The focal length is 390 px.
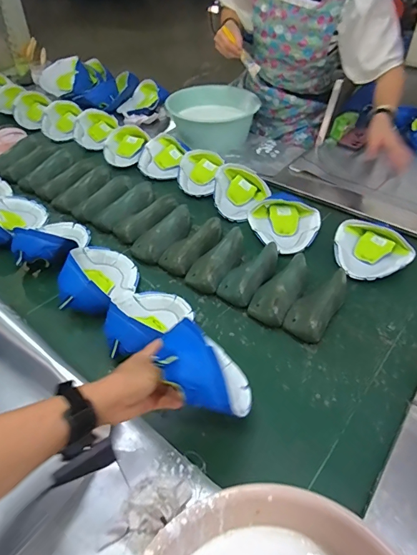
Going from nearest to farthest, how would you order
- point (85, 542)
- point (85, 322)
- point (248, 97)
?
point (85, 542) < point (85, 322) < point (248, 97)

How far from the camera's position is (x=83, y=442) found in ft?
1.44

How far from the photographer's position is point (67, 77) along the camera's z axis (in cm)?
163.0

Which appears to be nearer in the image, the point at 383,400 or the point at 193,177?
the point at 383,400

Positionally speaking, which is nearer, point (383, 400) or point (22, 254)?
point (383, 400)

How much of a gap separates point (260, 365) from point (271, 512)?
0.31 m

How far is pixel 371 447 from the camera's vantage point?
1.952 ft

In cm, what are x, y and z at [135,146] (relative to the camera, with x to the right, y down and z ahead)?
(-24.3, -43.8, 129.3)

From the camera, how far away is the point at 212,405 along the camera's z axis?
1.545 ft

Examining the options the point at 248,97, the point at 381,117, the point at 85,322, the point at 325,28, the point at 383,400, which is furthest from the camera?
the point at 248,97

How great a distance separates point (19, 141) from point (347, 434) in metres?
1.28

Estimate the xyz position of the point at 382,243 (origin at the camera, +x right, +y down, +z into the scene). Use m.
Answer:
(0.417, -0.082, 0.927)

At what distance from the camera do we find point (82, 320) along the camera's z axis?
0.76m

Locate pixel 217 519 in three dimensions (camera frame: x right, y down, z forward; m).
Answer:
(0.010, 0.263, 0.420)

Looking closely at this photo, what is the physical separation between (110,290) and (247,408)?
1.394 feet

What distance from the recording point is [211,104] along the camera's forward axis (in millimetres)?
1375

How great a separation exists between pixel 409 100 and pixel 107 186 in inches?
42.36

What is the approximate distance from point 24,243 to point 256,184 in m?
0.64

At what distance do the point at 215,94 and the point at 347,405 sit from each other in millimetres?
1157

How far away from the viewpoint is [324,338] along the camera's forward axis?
2.523 feet

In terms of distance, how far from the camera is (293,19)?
1126mm

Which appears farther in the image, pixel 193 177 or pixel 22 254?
pixel 193 177

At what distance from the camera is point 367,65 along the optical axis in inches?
44.60
